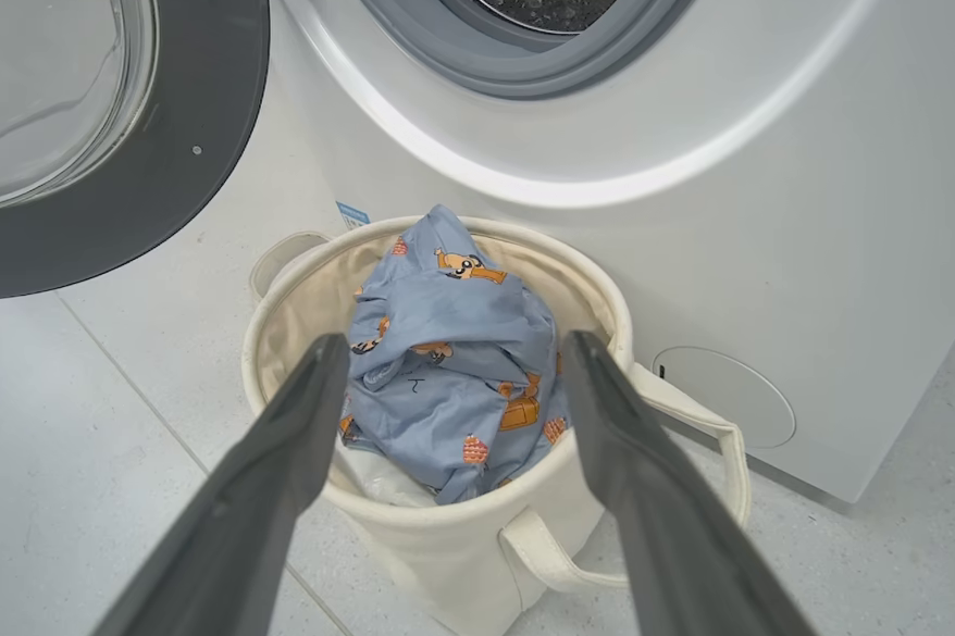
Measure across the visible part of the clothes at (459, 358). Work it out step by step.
Physical size ≈ 17.4 cm
Endpoints: (371, 451), (528, 287)
Apparent size = sqrt((528 - 371)^2 + (451 - 287)^2) = 227 px
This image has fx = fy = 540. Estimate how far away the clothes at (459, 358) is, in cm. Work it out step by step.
Depth = focal length * physical size / apparent size = 540 * 17.4 / 227 = 41.4 cm
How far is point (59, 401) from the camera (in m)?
0.78
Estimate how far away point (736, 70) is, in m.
0.28
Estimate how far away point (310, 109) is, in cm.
59.9
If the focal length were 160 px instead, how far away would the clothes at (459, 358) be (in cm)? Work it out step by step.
Depth = focal length * physical size / apparent size = 160 * 17.4 / 227 = 12.3 cm
